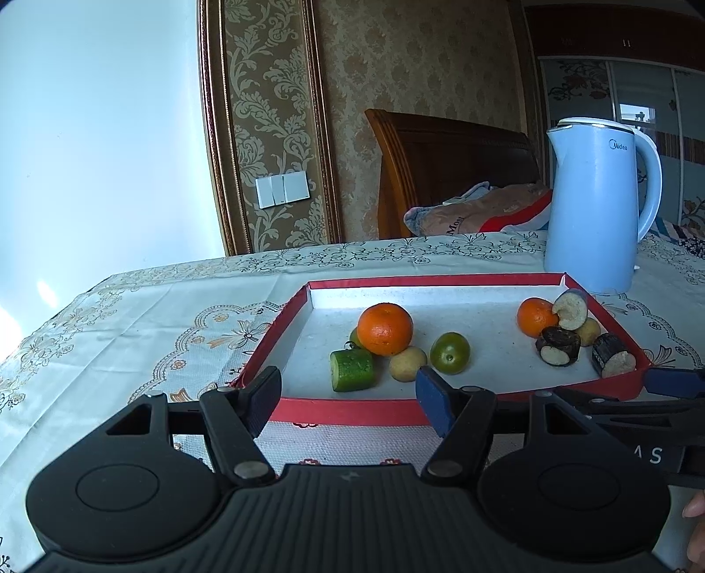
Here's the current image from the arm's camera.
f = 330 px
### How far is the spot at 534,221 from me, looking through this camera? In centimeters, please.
122.9

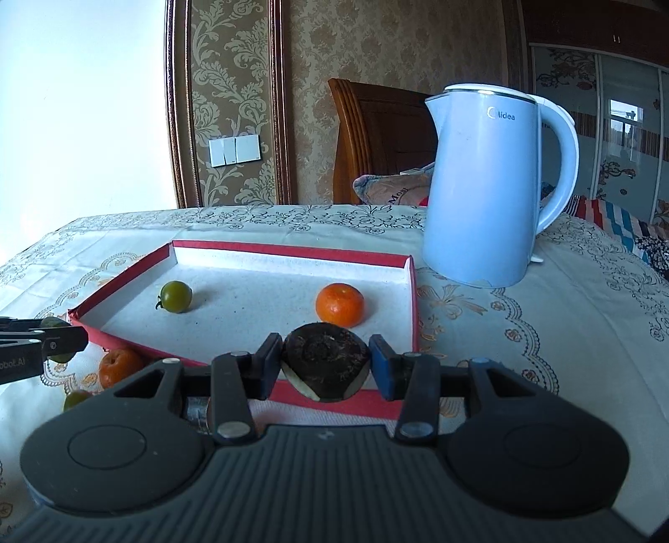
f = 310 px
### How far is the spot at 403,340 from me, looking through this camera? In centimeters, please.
25.8

